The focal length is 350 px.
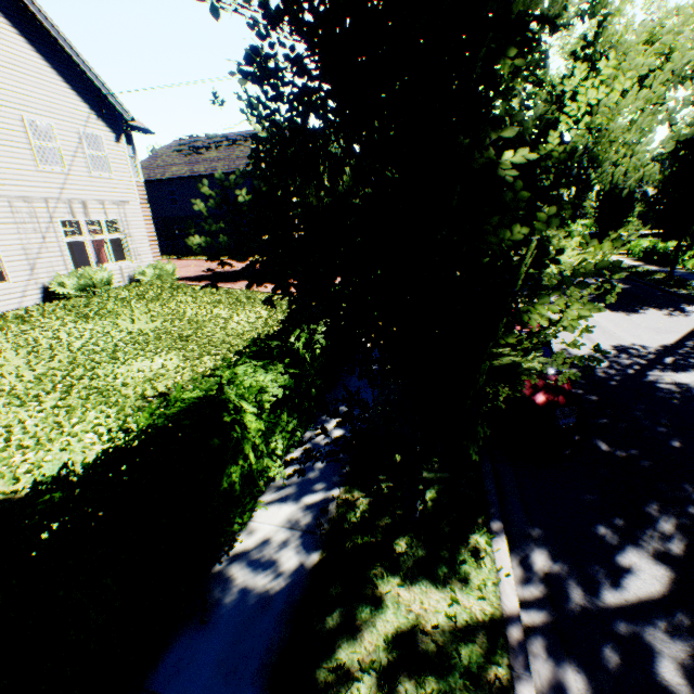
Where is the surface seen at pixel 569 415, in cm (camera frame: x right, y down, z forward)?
(340, 105, 530)

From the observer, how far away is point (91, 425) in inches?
250

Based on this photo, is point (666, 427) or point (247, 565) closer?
point (247, 565)

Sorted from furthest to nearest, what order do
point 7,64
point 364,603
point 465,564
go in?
1. point 7,64
2. point 465,564
3. point 364,603

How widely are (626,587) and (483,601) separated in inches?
61.7

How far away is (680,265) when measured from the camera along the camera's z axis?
834 inches

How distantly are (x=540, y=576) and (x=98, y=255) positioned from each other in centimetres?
2305

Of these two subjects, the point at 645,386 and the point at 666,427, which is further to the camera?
the point at 645,386

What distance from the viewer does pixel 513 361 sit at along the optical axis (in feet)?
8.25

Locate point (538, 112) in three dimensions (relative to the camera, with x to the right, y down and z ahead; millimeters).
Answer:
(1456, -1787, 2641)

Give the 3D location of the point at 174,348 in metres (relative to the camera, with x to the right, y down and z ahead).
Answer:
(-4.79, 0.05, 9.60)

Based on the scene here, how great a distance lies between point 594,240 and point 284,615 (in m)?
4.07

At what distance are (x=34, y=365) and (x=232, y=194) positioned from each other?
29229mm

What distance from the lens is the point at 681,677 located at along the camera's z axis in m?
2.91

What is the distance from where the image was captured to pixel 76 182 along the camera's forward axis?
13.3 meters

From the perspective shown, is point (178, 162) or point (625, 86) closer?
point (625, 86)

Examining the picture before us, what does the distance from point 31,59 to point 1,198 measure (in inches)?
200

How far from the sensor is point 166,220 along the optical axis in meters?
35.9

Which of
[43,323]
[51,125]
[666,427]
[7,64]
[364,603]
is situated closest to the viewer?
[364,603]

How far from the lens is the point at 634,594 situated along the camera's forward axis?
3545 millimetres

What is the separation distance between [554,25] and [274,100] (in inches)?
80.5

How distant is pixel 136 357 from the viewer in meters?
8.96

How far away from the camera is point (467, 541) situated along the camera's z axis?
4.04 meters
